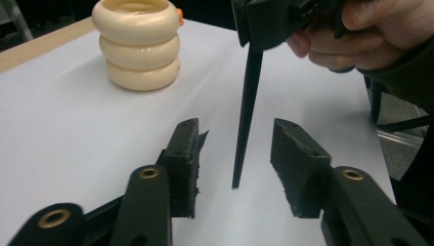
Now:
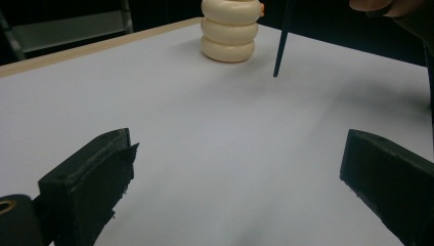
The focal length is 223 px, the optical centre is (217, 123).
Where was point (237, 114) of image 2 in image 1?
hidden
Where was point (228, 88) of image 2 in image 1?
[155, 137]
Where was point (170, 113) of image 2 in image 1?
hidden
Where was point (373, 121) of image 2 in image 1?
[326, 148]
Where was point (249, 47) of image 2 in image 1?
[172, 68]
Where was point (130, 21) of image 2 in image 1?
[16, 7]
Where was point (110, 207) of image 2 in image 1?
on the gripper
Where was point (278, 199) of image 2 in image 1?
out of view
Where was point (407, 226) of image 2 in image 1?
on the gripper
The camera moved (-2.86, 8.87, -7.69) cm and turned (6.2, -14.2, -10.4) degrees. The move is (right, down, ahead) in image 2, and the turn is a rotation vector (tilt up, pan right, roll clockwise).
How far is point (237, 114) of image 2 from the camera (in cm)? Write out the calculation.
Match in image 1: hidden, so can't triangulate
Depth by eye ~ 28.8 cm
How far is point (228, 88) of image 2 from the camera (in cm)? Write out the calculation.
Match in image 1: (155, 137)
Lens distortion: small
Corrected for the turn = (155, 137) rotated by (-6.2, 14.2, 10.4) degrees = (208, 154)
Parallax in y = 154 - 88 = 66 px
Pixels from centre = 154 - 123 = 31 px
Depth = (focal length * move down - pixels from centre * move ahead) / parallax = (223 * 8.87 - 31 * (-7.69)) / 66 = (1978.01 - (-238.39)) / 66 = 2216.4 / 66 = 33.6 cm
